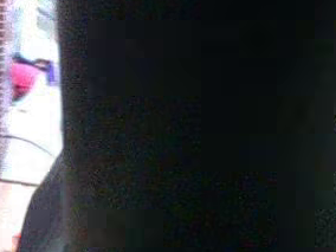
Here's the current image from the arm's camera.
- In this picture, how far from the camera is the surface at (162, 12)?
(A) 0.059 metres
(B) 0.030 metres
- (A)
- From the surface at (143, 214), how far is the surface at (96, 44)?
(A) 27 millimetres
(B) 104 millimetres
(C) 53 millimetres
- (A)
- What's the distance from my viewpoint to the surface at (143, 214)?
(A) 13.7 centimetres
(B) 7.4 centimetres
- (B)
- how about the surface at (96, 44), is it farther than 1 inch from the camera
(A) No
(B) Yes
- (B)
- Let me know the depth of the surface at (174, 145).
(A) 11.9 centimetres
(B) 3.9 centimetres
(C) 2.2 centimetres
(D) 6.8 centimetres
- (D)
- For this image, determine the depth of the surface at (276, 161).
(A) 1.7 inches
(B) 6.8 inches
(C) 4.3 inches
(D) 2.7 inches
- (D)
